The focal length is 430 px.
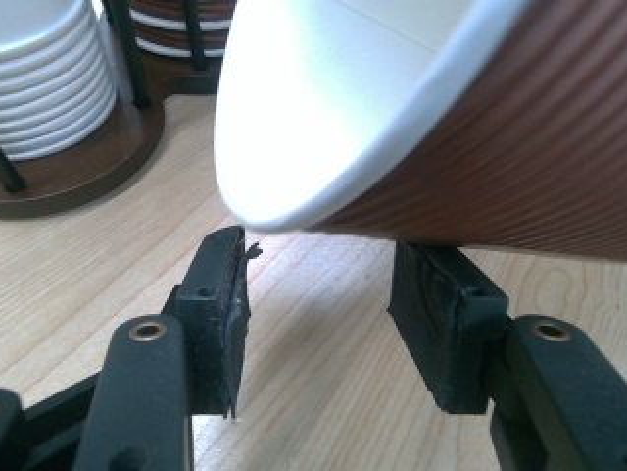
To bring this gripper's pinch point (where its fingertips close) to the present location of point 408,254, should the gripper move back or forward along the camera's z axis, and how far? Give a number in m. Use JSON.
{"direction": "back", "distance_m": 0.017}

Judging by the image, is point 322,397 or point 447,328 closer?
point 447,328

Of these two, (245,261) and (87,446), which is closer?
(87,446)

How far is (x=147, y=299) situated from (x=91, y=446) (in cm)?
10.6

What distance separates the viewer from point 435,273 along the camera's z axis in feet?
0.28

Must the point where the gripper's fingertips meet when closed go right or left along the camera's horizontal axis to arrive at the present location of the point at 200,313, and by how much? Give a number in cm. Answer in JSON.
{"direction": "left", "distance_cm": 1.9}

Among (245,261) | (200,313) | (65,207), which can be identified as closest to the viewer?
(200,313)

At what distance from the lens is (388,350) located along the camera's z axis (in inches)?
5.82

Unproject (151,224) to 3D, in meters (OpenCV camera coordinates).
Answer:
(-0.064, -0.004, 0.163)

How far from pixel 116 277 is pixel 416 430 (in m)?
0.11

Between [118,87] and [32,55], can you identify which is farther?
[118,87]

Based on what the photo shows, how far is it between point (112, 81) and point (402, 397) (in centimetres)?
17.3

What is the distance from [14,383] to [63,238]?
5.5 cm

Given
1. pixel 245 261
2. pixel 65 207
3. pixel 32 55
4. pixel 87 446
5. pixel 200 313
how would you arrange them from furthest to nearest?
pixel 65 207 > pixel 32 55 > pixel 245 261 > pixel 200 313 > pixel 87 446

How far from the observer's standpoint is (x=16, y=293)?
13.9 cm

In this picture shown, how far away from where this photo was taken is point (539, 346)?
67 mm

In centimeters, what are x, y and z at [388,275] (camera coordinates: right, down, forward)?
(2.8, 1.5, 16.5)

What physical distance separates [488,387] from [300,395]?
7.1 centimetres

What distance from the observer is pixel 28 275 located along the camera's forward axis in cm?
14.4

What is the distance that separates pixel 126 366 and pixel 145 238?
0.359ft

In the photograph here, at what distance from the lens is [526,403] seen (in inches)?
2.58

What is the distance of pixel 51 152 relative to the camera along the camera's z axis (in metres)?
0.16

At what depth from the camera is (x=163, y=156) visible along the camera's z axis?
0.602 ft

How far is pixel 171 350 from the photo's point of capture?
62 mm

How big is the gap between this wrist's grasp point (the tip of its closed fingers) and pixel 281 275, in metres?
0.05

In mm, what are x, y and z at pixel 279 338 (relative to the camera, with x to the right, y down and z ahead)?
(-12, 35, 144)

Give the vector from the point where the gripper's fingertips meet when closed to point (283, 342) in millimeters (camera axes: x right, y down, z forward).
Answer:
(-11, 30, 31)
